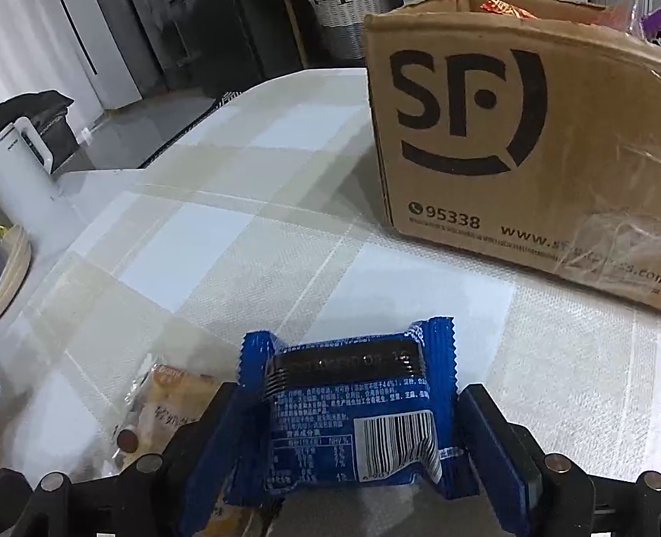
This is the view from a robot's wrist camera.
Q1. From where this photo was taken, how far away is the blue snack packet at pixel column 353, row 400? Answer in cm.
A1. I'd estimate 10 cm.

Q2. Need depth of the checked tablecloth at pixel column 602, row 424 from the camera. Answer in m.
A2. I'd say 0.10 m.

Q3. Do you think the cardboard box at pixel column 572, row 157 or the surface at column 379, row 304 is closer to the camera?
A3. The cardboard box at pixel column 572, row 157 is nearer the lens.

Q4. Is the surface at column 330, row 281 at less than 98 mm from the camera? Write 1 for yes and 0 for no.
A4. 0

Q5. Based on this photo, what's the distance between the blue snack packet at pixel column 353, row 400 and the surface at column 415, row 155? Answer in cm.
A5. About 10 cm apart.

